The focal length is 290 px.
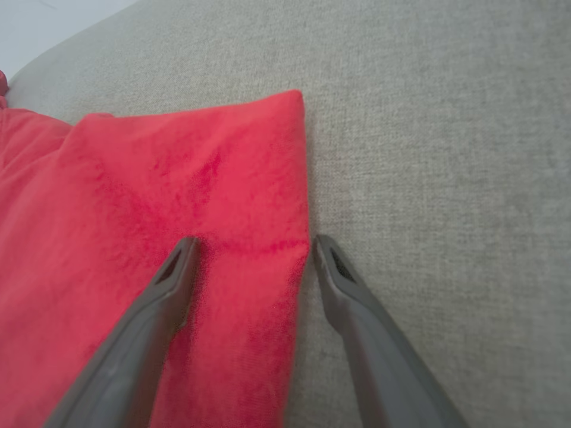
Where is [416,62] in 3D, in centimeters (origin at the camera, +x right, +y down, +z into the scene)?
(4.6, -5.3, 10.4)

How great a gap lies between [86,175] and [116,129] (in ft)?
0.070

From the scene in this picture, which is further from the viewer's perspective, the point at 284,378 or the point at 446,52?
the point at 446,52

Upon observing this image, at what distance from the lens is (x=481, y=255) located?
7.6cm

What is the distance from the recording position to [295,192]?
0.304 feet

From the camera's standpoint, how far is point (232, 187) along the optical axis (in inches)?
3.82

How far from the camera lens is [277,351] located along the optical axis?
82mm

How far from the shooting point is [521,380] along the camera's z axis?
6.5cm

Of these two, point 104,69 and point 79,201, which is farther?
point 104,69

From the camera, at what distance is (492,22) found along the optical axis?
0.100 m

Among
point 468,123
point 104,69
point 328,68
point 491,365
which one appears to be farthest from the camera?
point 104,69

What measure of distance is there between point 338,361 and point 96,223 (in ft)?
0.299

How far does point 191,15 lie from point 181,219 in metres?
0.166

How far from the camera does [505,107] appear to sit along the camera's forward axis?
88 mm

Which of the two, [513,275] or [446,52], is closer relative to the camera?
[513,275]

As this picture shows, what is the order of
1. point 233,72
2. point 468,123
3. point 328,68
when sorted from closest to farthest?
point 468,123 < point 328,68 < point 233,72

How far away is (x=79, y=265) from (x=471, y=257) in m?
0.119

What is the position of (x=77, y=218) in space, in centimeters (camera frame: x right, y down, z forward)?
(-7.6, 0.2, 10.0)

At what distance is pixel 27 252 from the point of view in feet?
0.337

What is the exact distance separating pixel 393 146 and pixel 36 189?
0.448 ft

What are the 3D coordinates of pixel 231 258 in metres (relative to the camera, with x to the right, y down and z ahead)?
(-0.017, 0.015, 0.094)

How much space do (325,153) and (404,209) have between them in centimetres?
3.3

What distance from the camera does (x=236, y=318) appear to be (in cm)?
8.6
